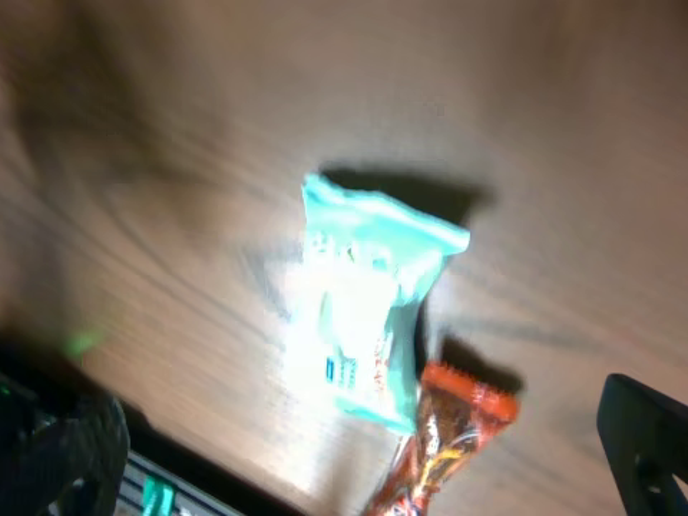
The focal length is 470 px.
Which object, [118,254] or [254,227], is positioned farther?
[118,254]

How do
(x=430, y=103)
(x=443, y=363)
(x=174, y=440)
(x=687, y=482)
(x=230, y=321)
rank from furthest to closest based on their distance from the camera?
(x=174, y=440), (x=230, y=321), (x=443, y=363), (x=430, y=103), (x=687, y=482)

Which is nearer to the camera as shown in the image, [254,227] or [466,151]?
[466,151]

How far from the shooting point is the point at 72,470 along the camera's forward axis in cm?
7.8

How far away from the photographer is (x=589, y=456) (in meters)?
0.24

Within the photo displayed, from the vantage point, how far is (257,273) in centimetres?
26.9

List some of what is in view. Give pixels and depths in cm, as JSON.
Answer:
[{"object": "bar", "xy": [452, 427], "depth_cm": 23.3}, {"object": "packet", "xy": [370, 308], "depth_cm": 21.3}]

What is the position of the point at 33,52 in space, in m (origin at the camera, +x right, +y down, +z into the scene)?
(-0.180, -0.119, 0.269)

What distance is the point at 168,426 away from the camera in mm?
337

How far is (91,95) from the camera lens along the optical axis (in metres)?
0.27

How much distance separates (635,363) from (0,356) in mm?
435

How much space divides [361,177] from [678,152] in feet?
0.44

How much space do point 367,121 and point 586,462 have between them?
0.21m

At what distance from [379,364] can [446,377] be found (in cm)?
3.9

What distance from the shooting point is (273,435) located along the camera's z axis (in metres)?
0.31

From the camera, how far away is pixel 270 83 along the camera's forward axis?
0.23m

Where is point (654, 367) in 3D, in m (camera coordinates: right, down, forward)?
(0.145, 0.051, 0.213)

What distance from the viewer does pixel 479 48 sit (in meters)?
0.19
